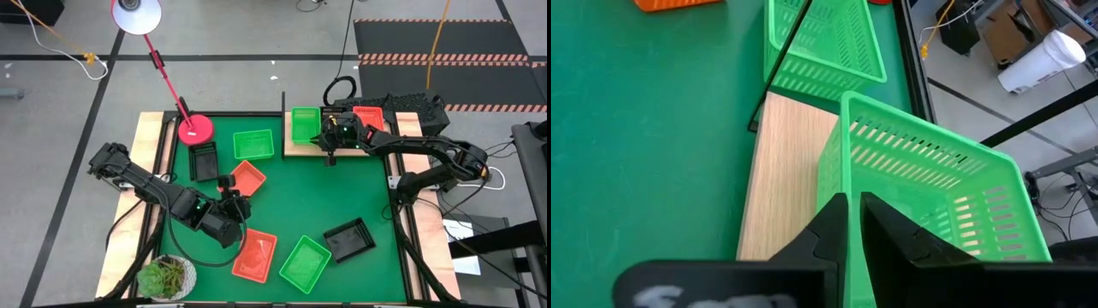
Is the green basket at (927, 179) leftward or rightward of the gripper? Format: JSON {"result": "right"}
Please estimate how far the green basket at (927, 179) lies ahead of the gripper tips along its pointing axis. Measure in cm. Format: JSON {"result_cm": 9.7}
